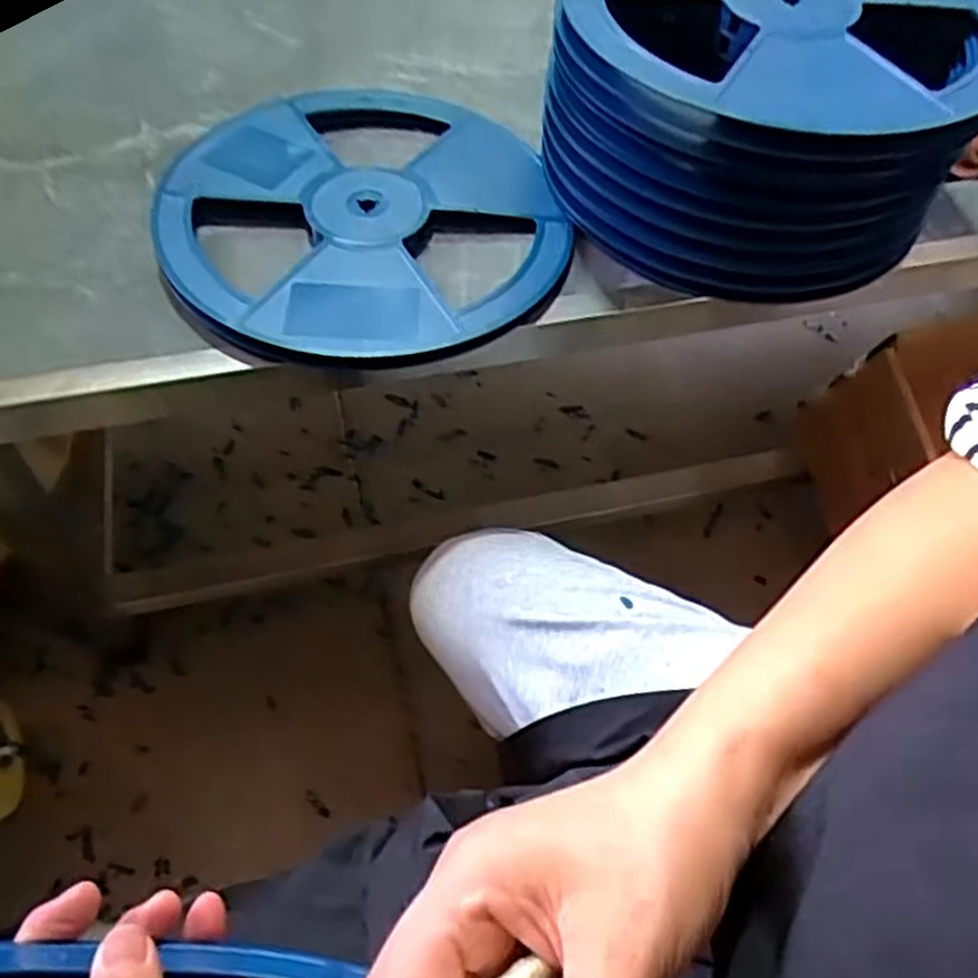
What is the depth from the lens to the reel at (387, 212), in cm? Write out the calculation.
Edge pixels: (150, 233), (574, 233)
Physical span across the view ≈ 33.8 cm
Span in the image = 574 - 150 = 424 px
Focal length ≈ 840 px
Depth = focal length · physical span / span in the image = 840 · 33.8 / 424 = 67.0 cm
